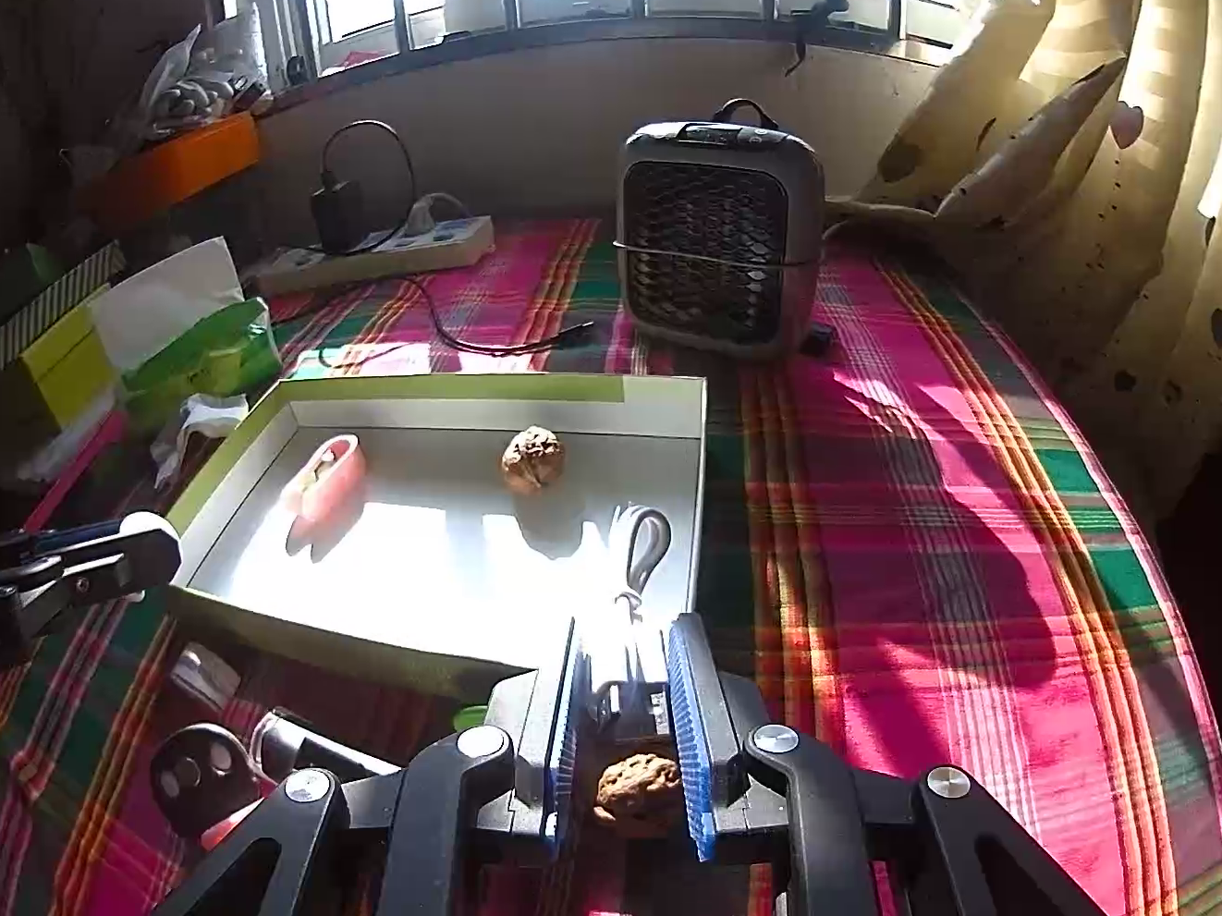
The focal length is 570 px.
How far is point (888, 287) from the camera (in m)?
0.40
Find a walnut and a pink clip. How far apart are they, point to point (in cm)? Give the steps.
Walnut: pixel (532, 462), depth ≈ 23.6 cm
Pink clip: pixel (333, 474), depth ≈ 24.8 cm
Gap across the image ≈ 10.0 cm
Depth gap = 24.8 - 23.6 = 1.2 cm
Straight-line distance = sqrt(gap across the image^2 + depth gap^2) = sqrt(10.0^2 + 1.2^2) = 10.1 cm
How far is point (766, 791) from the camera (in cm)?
7.2
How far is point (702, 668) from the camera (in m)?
0.10
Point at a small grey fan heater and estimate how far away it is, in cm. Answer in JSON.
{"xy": [717, 203], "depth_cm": 26.1}
